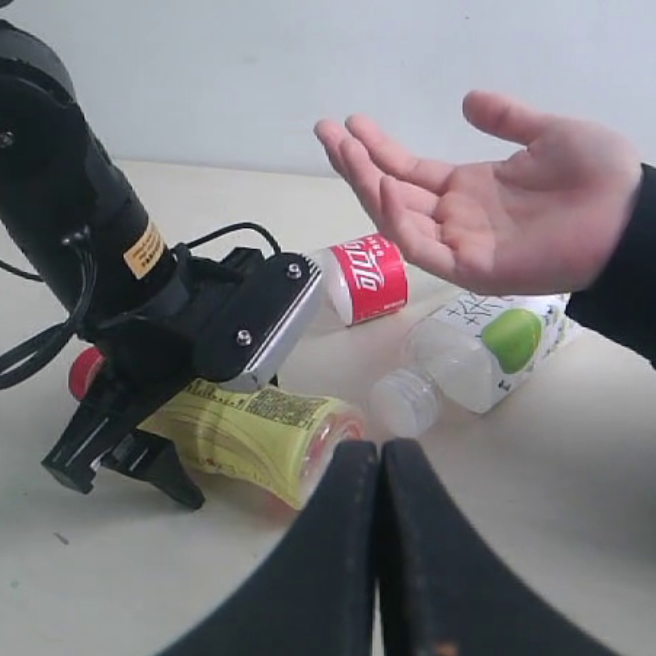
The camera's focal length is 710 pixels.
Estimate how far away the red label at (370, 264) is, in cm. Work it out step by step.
Physical size ~ 6.3 cm
Opposite edges: (362, 237), (385, 314)
Apparent size = sqrt((385 - 362)**2 + (314 - 237)**2) = 80 px
Distance = focal length * physical size / apparent size = 710 * 6.3 / 80 = 55.9 cm
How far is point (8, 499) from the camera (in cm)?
44.9
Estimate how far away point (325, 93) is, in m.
0.77
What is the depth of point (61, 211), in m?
0.31
